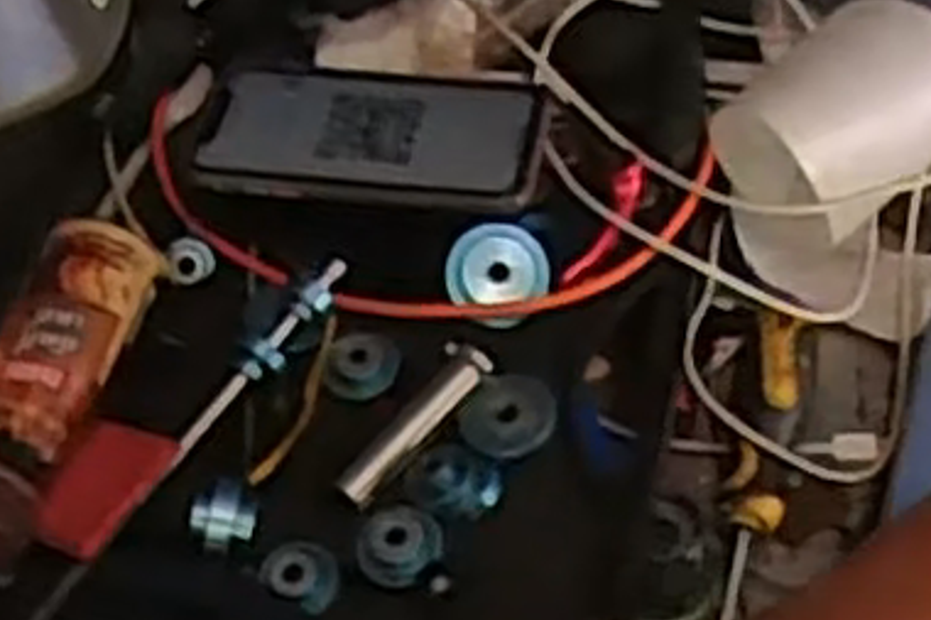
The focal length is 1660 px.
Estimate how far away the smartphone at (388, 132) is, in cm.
71.5
